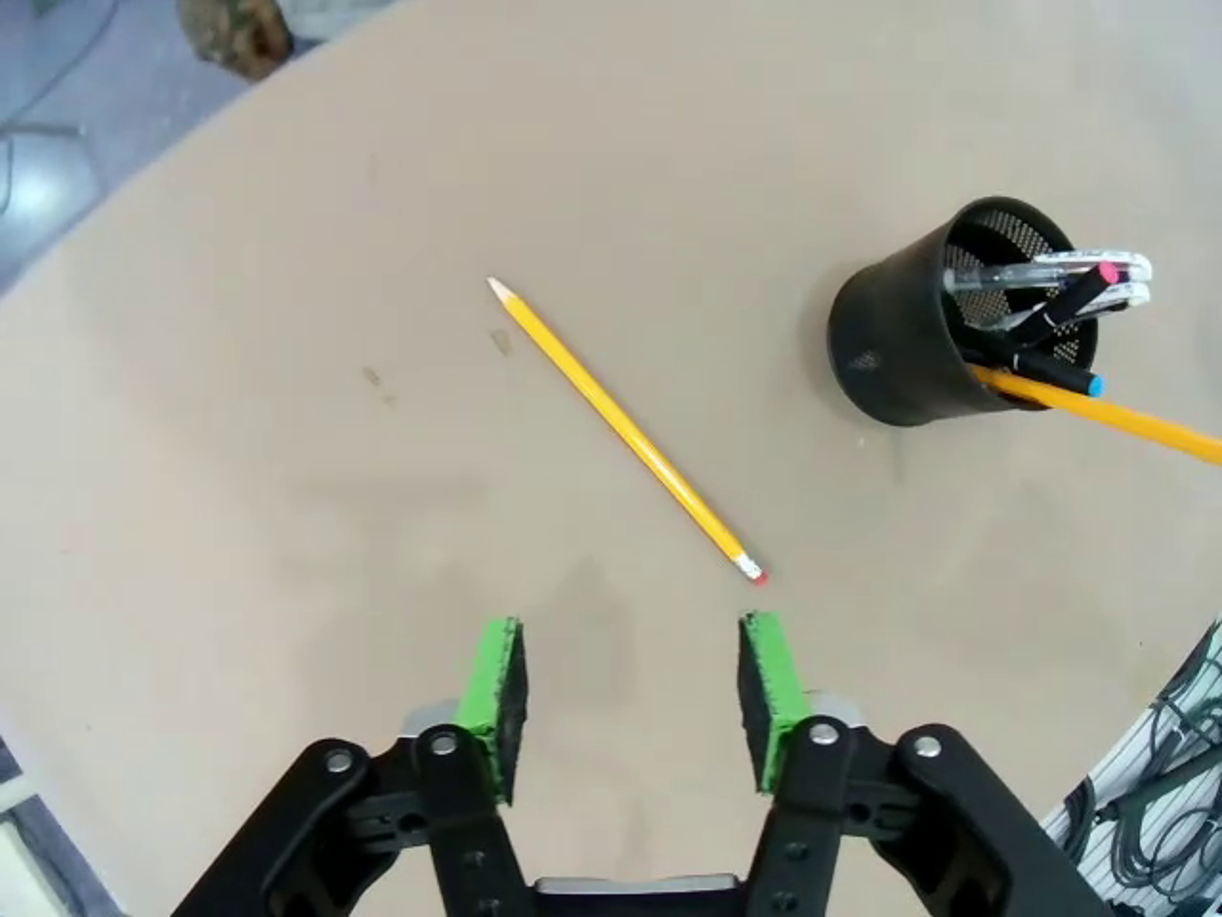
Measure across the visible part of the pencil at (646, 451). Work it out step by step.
True span ≈ 18.0 cm
Opposite edges: (490, 277), (763, 581)
Apparent span = √((763 - 490)² + (581 - 277)²) = 409 px
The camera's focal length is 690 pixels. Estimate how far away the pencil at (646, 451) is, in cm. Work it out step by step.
Distance = focal length × true span / apparent span = 690 × 18.0 / 409 = 30.4 cm
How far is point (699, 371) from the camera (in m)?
0.305
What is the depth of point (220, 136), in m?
0.280
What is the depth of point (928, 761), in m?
0.093
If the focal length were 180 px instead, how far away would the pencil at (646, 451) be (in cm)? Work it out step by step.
Distance = focal length × true span / apparent span = 180 × 18.0 / 409 = 7.9 cm
